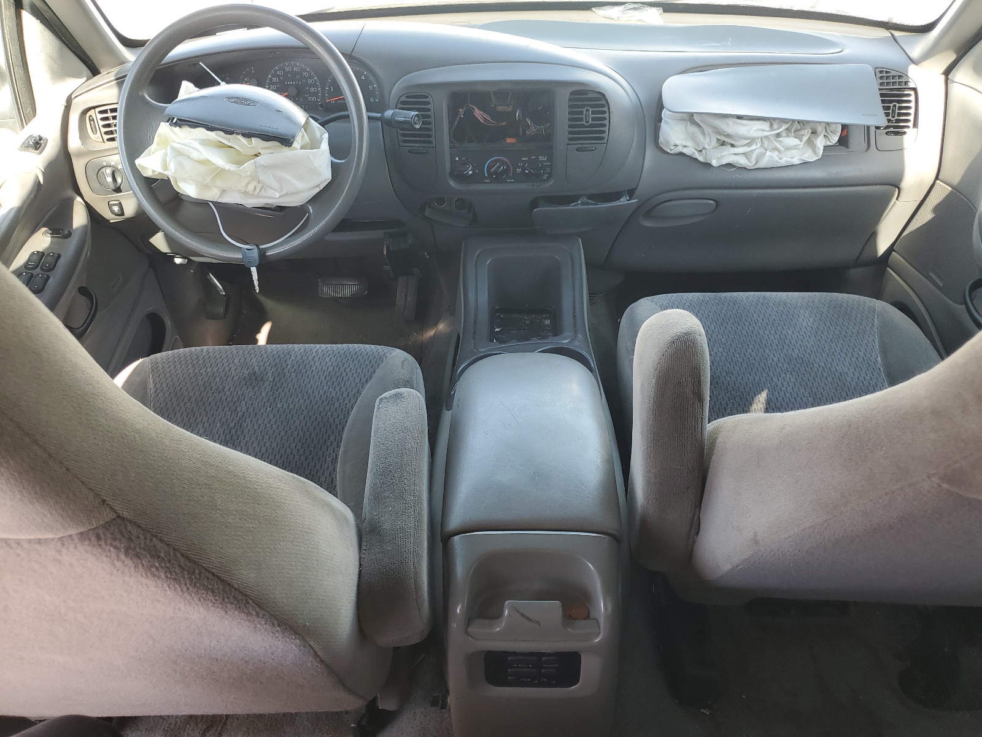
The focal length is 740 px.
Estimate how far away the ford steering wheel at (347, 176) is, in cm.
114.2
